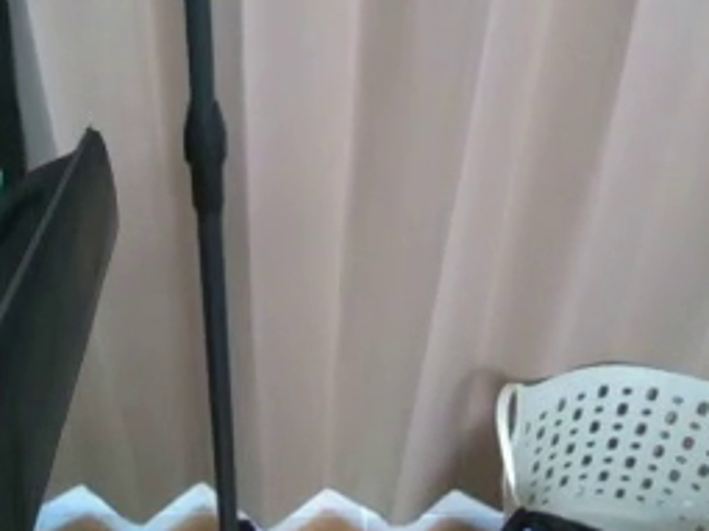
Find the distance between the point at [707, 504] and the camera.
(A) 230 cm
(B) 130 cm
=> B
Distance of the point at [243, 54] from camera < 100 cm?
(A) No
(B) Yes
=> B
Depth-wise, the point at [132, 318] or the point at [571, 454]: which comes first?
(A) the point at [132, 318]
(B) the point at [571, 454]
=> A
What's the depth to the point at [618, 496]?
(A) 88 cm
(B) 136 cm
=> B
